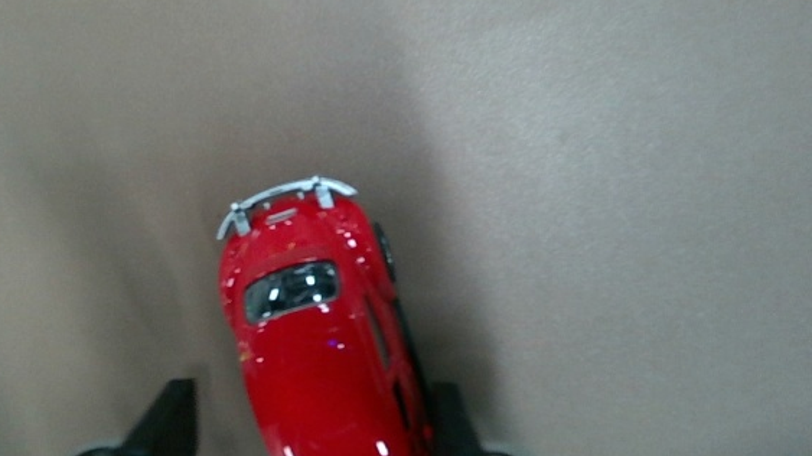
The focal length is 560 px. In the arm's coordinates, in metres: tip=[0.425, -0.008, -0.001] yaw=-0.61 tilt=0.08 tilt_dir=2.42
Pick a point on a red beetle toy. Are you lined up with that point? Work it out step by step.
Red beetle toy: at (322, 364)
Going straight down, the gripper lands at: (317, 409)
Offset right in the image ≈ 0.006 m
Offset up in the image ≈ 0.026 m
Image right, in the arm's axes = (cos(yaw), sin(yaw)) = (cos(-0.61), sin(-0.61)) = (0.820, -0.573)
Image up, in the arm's axes = (-sin(yaw), cos(yaw)) = (0.573, 0.820)
Move = offset right * image right + offset up * image up = 0.006 * (0.820, -0.573) + 0.026 * (0.573, 0.820) = (0.020, 0.018) m
Goal = tip + move = (0.425, -0.008) + (0.020, 0.018) = (0.445, 0.010) m
Length of the move = sqrt(0.020^2 + 0.018^2) = 0.027 m
Lined up (within 0.02 m)? 0.027 >= 0.02, so no
